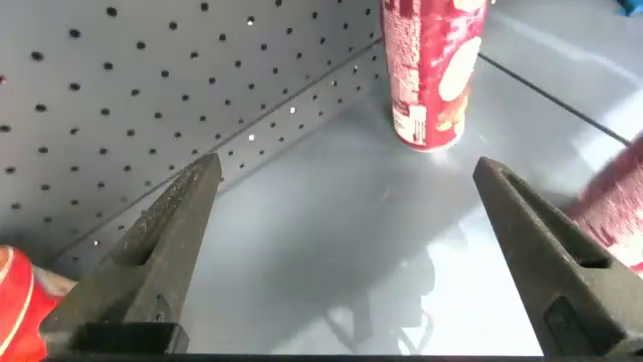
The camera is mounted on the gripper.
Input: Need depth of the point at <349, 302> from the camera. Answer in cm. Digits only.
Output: 26.4
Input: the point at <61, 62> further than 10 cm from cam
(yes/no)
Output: Yes.
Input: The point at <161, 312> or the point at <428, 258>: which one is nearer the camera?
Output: point at <161, 312>
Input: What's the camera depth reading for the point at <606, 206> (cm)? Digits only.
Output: 19.3
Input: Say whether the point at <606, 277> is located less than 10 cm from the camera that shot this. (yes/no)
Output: Yes.
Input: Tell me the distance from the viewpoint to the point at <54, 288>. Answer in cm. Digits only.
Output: 23.7
